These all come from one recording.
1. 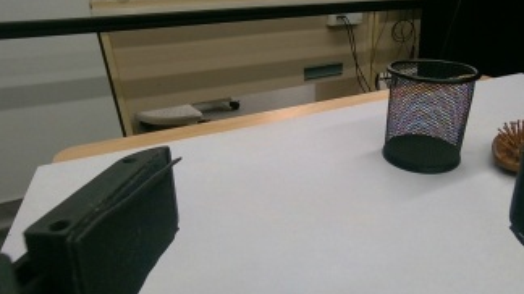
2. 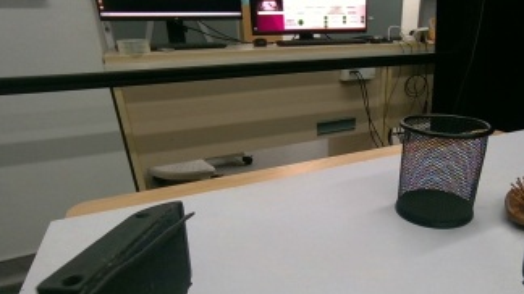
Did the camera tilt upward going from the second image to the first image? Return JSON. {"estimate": "no"}
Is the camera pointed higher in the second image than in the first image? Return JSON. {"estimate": "yes"}
